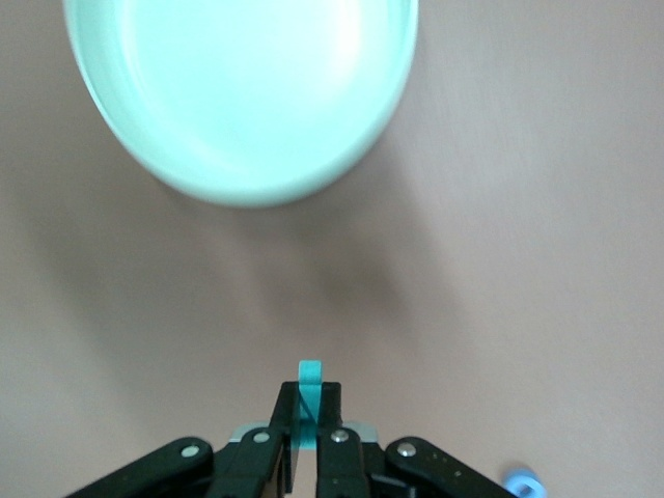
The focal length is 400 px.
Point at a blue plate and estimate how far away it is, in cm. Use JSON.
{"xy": [247, 101], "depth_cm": 24.4}
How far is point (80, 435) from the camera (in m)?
0.33
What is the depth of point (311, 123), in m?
0.24
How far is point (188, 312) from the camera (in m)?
0.29
